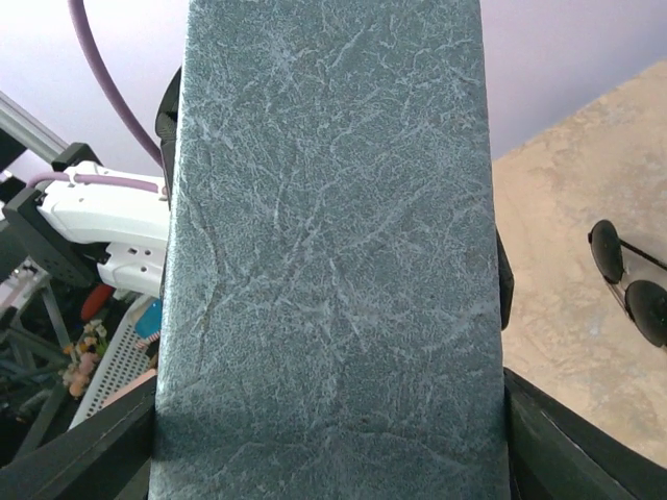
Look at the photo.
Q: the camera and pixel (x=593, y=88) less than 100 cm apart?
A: yep
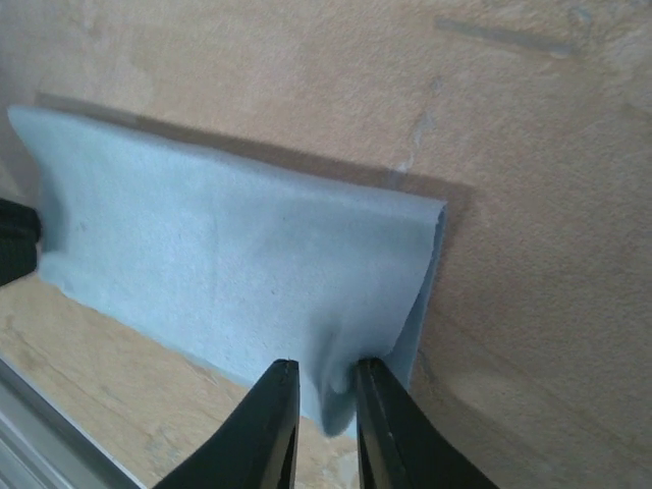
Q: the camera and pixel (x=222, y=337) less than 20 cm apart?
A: yep
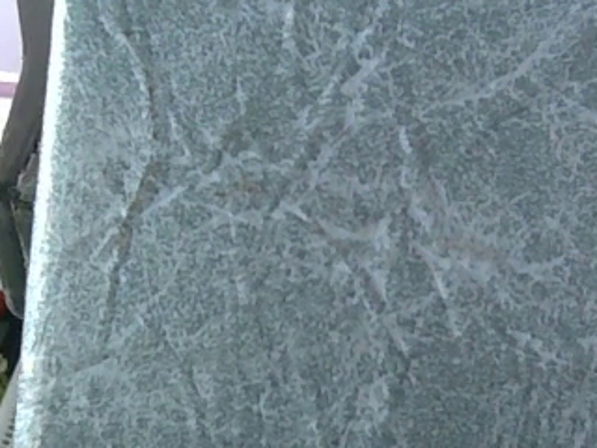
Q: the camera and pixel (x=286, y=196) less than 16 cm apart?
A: yep
